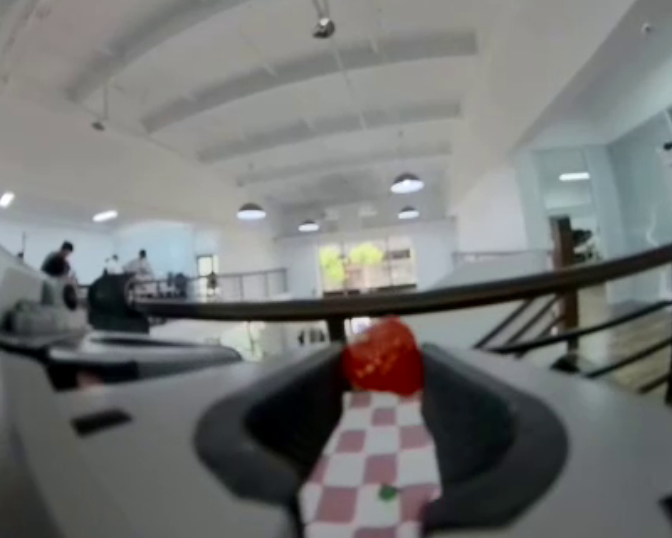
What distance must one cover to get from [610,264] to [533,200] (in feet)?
9.038

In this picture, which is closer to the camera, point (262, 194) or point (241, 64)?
point (241, 64)

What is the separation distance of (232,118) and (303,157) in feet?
5.312

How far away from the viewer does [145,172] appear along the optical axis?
457.0 centimetres

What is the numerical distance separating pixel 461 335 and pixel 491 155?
2519 millimetres

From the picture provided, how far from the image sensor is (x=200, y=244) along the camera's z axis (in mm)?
5476

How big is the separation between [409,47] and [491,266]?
2987 millimetres

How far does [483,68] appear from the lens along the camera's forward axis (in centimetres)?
236.3

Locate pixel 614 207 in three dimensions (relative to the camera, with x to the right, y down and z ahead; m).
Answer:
(3.942, -0.710, 2.249)

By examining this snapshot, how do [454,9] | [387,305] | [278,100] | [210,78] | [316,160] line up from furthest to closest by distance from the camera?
[316,160]
[278,100]
[210,78]
[454,9]
[387,305]

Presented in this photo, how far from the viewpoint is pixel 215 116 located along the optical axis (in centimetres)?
384.0

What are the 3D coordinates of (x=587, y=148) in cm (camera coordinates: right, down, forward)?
(366.5, -164.7, 233.2)

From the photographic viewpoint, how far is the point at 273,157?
5.109m

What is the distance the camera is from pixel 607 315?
223.2 centimetres

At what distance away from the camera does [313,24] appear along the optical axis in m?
2.160

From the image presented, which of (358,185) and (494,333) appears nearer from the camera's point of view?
(494,333)

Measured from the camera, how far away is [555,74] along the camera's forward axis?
1.085 m

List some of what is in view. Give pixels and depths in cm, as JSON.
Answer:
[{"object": "strawberry", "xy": [382, 357], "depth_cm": 11.6}]
